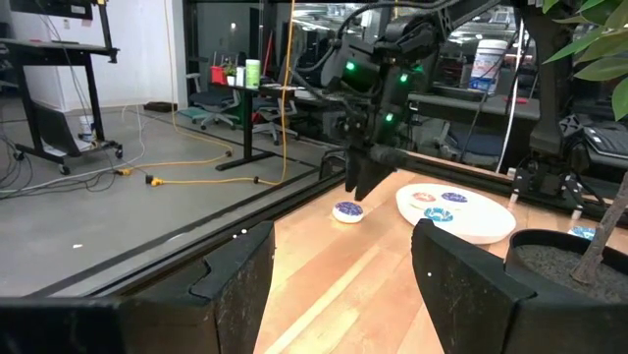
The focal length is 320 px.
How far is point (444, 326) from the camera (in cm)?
8.5
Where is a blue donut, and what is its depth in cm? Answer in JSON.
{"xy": [435, 211], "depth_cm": 53.6}
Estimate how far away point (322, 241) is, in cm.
45.7
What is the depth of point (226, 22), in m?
4.19
